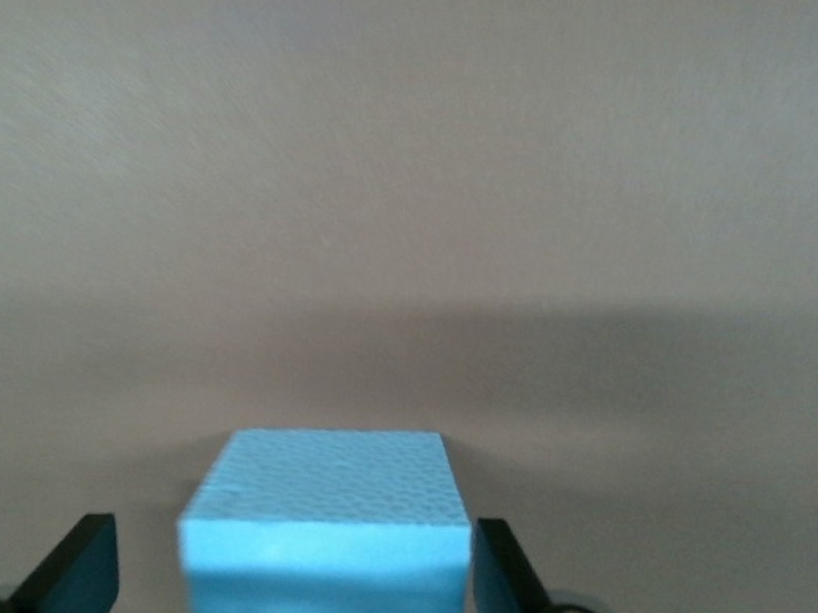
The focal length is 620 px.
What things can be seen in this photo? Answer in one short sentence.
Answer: A light blue block and two dark gripper fingers are seen over a plain greyish-brown surface.
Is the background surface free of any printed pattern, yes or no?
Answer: Yes, it looks plain.
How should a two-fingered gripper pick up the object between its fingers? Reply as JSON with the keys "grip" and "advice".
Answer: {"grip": "opposite sides", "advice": "Centre the fingers around it, close gently on two opposite sides, then lift straight up."}
